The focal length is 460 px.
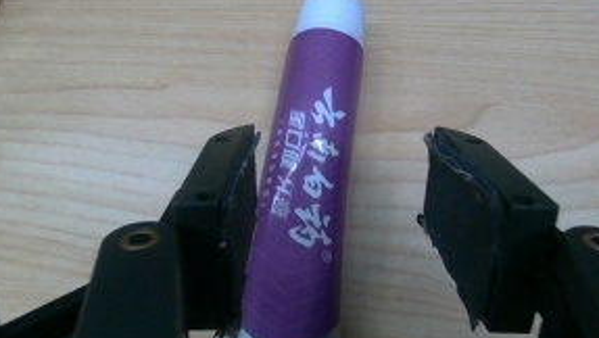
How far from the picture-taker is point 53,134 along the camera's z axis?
0.188m

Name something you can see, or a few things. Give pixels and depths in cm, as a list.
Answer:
- purple tube (309,176): 14.0 cm

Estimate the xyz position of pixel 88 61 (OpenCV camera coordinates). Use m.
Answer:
(-0.097, -0.050, 0.206)

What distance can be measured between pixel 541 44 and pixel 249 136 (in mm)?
154

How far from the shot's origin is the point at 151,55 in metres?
0.205

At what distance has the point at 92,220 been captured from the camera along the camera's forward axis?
16.9 cm

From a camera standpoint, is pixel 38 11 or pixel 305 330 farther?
pixel 38 11

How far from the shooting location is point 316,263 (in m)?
0.131

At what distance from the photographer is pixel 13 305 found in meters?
0.156

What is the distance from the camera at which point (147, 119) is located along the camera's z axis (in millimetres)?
188

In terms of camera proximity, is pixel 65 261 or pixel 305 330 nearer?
pixel 305 330

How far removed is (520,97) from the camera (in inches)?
7.12

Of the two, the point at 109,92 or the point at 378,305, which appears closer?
the point at 378,305

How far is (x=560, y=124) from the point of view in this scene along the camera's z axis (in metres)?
0.174

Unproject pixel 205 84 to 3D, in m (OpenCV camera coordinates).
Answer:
(-0.041, -0.037, 0.195)

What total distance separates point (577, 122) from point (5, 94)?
0.789 ft

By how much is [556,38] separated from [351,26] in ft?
0.312

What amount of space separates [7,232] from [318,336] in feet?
0.406
